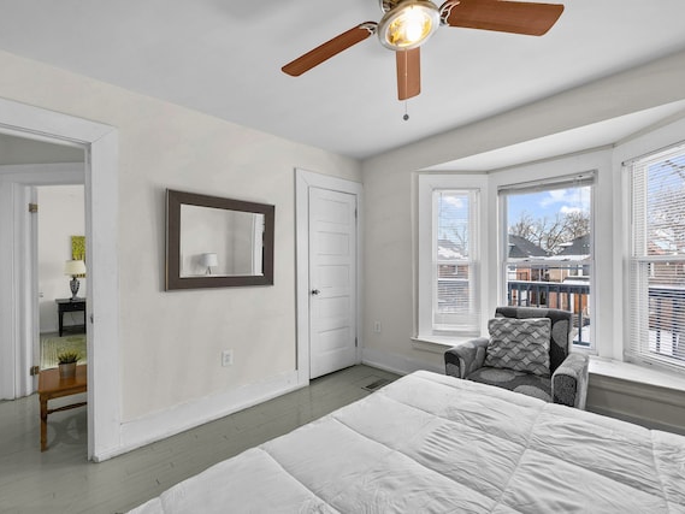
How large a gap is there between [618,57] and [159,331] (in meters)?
3.62

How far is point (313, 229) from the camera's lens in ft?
12.0

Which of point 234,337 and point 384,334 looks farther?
point 384,334

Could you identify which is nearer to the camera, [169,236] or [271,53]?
[271,53]

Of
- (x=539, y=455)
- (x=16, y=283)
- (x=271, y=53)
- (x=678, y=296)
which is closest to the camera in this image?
(x=539, y=455)

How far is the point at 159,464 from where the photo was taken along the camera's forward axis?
2.19 m

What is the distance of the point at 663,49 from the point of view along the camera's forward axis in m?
2.02

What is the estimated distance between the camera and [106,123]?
2.31 meters

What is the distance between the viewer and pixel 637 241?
2.70m

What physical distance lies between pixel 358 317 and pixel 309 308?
2.52 feet

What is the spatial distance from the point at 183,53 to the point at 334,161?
2042 millimetres

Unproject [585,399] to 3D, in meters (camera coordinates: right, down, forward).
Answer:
(1.75, 1.02, 2.42)

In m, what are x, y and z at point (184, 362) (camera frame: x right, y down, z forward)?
(-1.25, 0.84, 2.65)

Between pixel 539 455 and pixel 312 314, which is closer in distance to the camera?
pixel 539 455

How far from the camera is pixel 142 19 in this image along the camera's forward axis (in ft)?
5.64

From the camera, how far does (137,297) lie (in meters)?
2.43

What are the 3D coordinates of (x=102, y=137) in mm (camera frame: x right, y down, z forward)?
(-1638, -814, 2282)

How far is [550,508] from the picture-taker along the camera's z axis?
3.00 feet

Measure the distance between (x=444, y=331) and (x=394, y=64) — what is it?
2667mm

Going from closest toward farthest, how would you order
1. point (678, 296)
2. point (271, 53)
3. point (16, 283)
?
point (271, 53), point (678, 296), point (16, 283)

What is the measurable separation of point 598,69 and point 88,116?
11.2ft

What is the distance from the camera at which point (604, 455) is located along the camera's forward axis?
117 centimetres

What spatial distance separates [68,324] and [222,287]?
205 inches
